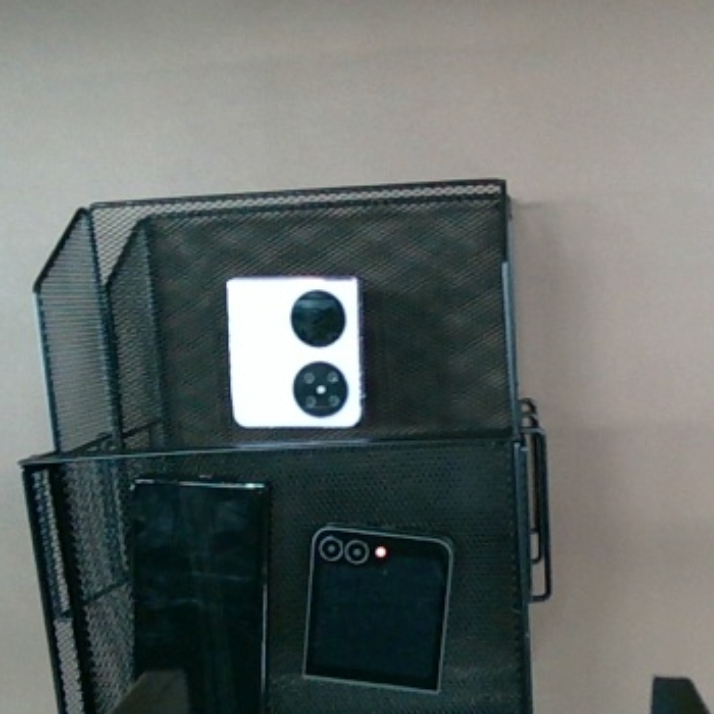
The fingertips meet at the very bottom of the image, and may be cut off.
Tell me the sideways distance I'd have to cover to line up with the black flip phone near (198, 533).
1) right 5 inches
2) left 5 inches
2)
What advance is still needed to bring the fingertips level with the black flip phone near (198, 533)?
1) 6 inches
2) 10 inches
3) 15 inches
2)
